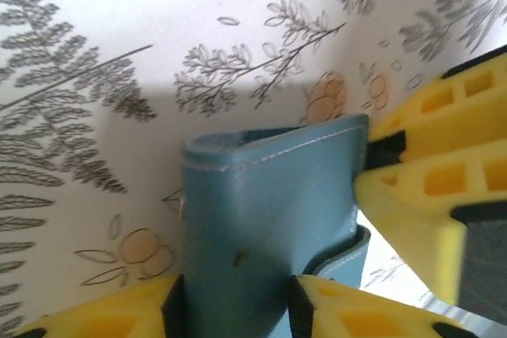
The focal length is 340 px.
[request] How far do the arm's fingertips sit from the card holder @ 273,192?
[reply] around 3.4 centimeters
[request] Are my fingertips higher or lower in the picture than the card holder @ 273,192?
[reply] lower
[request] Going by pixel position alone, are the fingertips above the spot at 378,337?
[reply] yes
